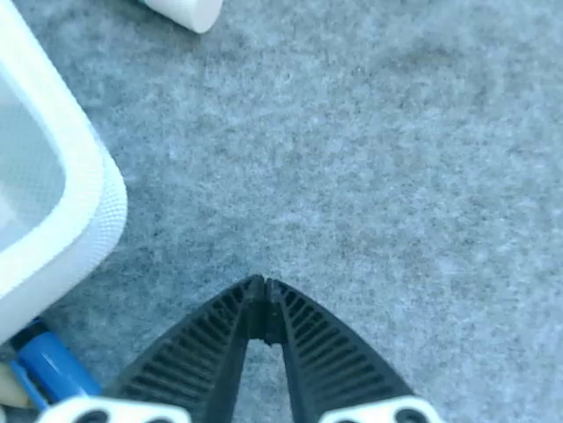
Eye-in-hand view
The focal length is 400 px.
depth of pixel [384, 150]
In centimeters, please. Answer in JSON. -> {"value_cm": 14.5}
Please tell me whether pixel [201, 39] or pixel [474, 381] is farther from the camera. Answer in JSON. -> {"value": "pixel [201, 39]"}
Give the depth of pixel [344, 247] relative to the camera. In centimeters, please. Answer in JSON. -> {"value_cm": 14.0}
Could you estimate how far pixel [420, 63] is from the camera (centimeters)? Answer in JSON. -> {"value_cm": 14.9}
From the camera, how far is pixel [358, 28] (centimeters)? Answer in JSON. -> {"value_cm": 15.2}
